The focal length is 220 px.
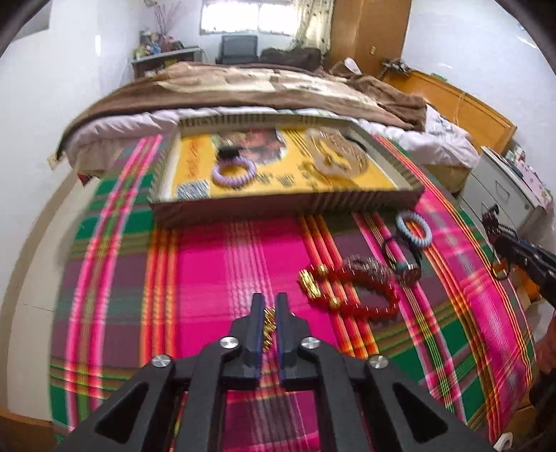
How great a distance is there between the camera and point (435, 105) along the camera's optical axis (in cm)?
120.2

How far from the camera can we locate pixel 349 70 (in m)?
1.581

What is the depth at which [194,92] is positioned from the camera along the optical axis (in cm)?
69.6

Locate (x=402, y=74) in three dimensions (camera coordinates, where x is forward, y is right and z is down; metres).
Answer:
(1.464, 1.175, -1.457)

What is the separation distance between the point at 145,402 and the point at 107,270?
0.160 m

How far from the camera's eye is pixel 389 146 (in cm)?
42.4

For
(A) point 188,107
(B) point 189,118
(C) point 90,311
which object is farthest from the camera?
(A) point 188,107

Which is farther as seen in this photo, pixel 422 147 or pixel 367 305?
pixel 422 147

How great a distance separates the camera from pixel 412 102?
104.8 cm

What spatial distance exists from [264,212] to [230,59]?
269.7 centimetres

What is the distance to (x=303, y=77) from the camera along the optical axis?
1340 millimetres

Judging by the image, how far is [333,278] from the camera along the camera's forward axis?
0.176m

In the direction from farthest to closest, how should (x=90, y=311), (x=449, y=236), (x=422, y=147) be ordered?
(x=422, y=147) → (x=449, y=236) → (x=90, y=311)

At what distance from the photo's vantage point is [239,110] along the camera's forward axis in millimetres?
588

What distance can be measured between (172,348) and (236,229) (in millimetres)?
119

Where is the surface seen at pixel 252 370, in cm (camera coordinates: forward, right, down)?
(6.6, -0.9, 5.2)

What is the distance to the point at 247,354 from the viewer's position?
7.3 centimetres

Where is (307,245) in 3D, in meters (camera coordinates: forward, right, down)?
(0.200, 0.027, 0.018)

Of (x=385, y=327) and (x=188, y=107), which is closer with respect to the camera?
(x=385, y=327)

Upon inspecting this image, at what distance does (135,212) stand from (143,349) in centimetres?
14.8

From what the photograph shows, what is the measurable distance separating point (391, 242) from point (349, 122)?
0.936ft

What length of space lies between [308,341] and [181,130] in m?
0.368

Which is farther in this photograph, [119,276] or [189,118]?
[189,118]
